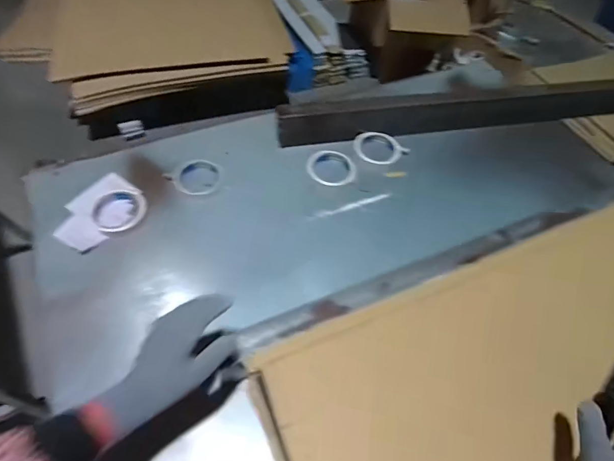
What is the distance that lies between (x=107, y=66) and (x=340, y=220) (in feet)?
5.34

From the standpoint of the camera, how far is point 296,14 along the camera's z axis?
2.18 metres

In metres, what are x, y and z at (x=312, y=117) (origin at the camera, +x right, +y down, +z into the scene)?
(0.010, -0.222, 0.795)

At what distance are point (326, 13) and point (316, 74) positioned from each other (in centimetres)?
49.8

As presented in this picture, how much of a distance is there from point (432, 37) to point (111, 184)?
5.150 ft

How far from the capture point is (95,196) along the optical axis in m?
0.72

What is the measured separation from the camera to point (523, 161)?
2.646ft

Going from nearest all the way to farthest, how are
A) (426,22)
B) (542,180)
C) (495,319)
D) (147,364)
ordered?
(147,364) → (495,319) → (542,180) → (426,22)

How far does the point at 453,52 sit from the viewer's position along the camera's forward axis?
2060 mm

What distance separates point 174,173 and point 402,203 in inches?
16.98

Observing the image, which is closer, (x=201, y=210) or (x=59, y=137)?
(x=201, y=210)

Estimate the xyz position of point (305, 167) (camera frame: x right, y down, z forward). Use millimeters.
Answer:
(-3, -123, 793)

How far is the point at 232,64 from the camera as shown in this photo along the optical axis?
6.210ft

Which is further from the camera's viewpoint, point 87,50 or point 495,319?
point 87,50

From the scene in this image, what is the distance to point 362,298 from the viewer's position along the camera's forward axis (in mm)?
576

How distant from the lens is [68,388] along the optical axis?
24.94 inches

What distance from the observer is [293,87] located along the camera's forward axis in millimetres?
2030

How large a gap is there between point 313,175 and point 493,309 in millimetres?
392

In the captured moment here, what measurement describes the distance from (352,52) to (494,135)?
1.52 meters

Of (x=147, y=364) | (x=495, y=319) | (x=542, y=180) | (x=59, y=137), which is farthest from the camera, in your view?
(x=59, y=137)

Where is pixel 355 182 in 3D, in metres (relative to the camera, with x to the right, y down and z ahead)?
(0.093, -0.092, 0.783)

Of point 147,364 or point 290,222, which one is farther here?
point 290,222

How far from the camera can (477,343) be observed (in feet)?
1.96
